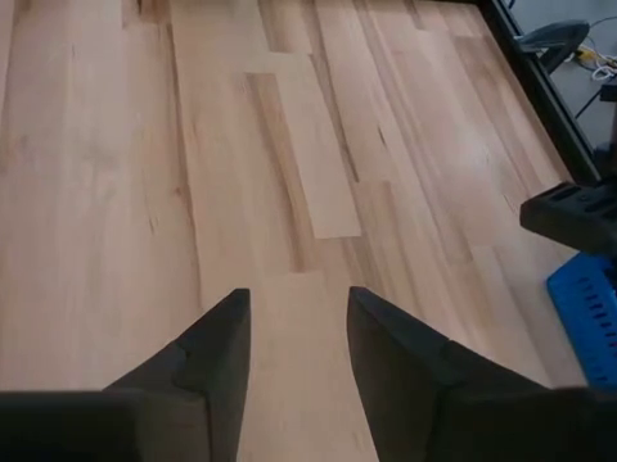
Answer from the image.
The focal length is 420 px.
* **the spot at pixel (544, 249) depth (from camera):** 39.7cm
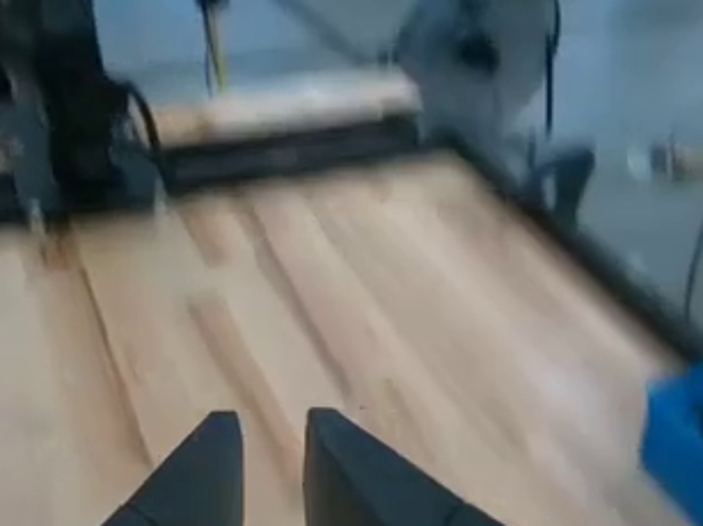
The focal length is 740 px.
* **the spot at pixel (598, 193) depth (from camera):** 249.6cm
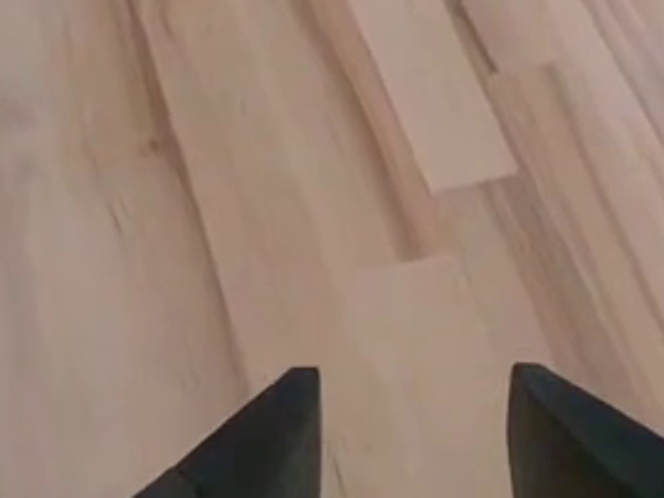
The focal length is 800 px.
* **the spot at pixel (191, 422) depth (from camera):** 27.5cm
